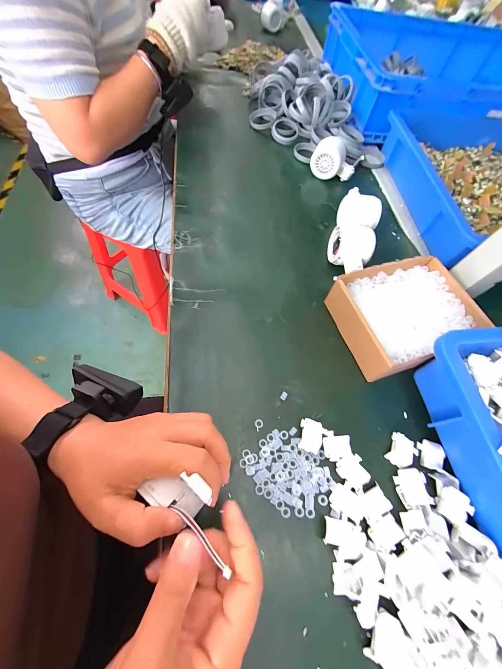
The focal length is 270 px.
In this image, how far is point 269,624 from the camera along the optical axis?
22.5 cm

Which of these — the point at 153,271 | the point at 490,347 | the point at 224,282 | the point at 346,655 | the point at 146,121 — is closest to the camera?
the point at 346,655

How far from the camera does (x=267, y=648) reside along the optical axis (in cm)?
21.7

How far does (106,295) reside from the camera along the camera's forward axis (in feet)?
3.913

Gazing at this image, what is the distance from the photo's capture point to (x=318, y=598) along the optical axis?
0.771 ft

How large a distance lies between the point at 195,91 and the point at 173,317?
0.611 metres

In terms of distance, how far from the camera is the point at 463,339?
281 mm

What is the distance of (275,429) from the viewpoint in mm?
292

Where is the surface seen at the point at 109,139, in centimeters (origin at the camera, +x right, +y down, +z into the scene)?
(-24.6, -34.0, 46.3)

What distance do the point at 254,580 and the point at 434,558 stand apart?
0.600 feet

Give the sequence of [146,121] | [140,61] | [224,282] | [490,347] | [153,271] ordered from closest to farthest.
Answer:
[490,347] → [224,282] → [140,61] → [146,121] → [153,271]

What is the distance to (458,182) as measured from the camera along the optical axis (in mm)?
511

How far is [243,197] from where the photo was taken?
0.488 meters

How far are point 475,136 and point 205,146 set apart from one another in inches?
24.43

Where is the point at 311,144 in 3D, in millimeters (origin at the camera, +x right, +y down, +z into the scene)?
(131, -410, 571)

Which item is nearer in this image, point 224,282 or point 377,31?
point 224,282

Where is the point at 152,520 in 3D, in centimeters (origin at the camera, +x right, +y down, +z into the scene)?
(-6.9, 13.0, 18.6)

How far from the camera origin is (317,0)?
1115 mm

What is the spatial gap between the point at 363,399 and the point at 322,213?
34.0 cm

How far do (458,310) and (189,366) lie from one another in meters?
0.357

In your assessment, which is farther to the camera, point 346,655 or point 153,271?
point 153,271

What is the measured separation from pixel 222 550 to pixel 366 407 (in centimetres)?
21.8
